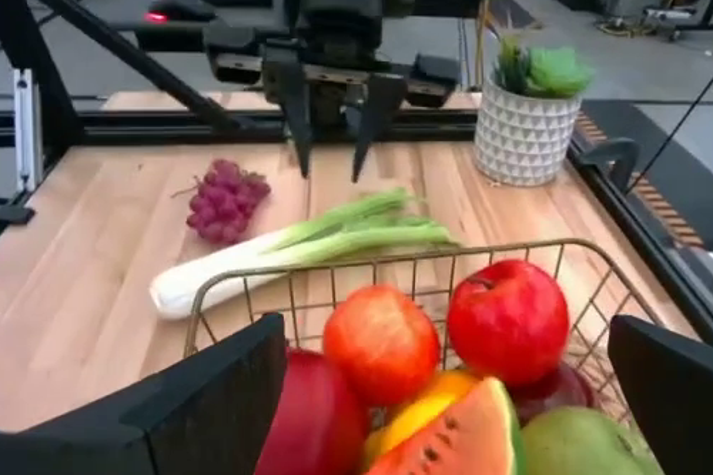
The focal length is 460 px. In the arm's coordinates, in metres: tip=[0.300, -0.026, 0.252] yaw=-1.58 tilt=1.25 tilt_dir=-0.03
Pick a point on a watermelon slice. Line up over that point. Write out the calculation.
Watermelon slice: pixel (454, 468)
Going straight down, the gripper lands: below the picture
Offset right in the picture ~ 0.012 m
Offset up in the picture ~ 0.014 m
Picture right, in the arm's axes = (cos(yaw), sin(yaw)) = (cos(-1.58), sin(-1.58)) = (-0.009, -1.000)
Picture up, in the arm's axes = (-sin(yaw), cos(yaw)) = (1.000, -0.009)
Move = offset right * picture right + offset up * picture up = 0.012 * (-0.009, -1.000) + 0.014 * (1.000, -0.009) = (0.014, -0.012) m
Target = tip + move = (0.300, -0.026) + (0.014, -0.012) = (0.314, -0.038) m
Length of the move = sqrt(0.014**2 + (-0.012)**2) = 0.018 m
Lined up to begin with (within 0.02 m)? 0.018 < 0.02, so yes
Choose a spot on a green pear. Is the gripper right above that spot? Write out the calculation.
Green pear: pixel (591, 462)
Going straight down, the gripper lands: below the picture
Offset right in the picture ~ 0.077 m
Offset up in the picture ~ 0.027 m
Picture right, in the arm's axes = (cos(yaw), sin(yaw)) = (cos(-1.58), sin(-1.58)) = (-0.009, -1.000)
Picture up, in the arm's axes = (-sin(yaw), cos(yaw)) = (1.000, -0.009)
Move = offset right * picture right + offset up * picture up = 0.077 * (-0.009, -1.000) + 0.027 * (1.000, -0.009) = (0.026, -0.077) m
Target = tip + move = (0.300, -0.026) + (0.026, -0.077) = (0.326, -0.103) m
Length of the move = sqrt(0.026**2 + (-0.077)**2) = 0.081 m
Lined up (within 0.02 m)? 0.081 >= 0.02, so no
